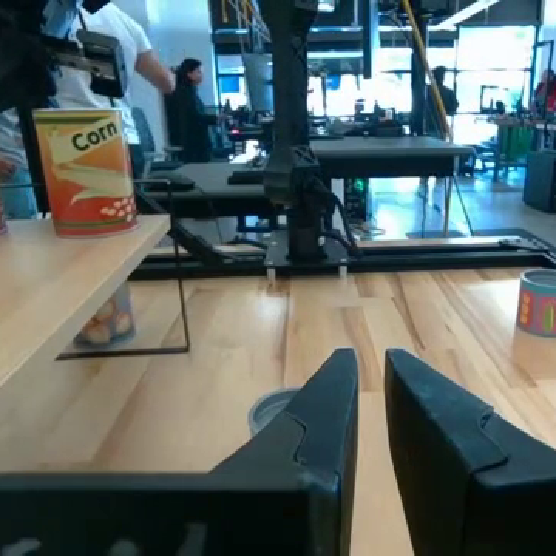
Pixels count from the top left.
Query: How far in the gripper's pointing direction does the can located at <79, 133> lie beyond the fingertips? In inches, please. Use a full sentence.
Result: Along where the gripper points, the separation between its tips and the can located at <79, 133> is 11.7in.
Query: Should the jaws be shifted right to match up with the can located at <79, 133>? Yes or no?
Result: no
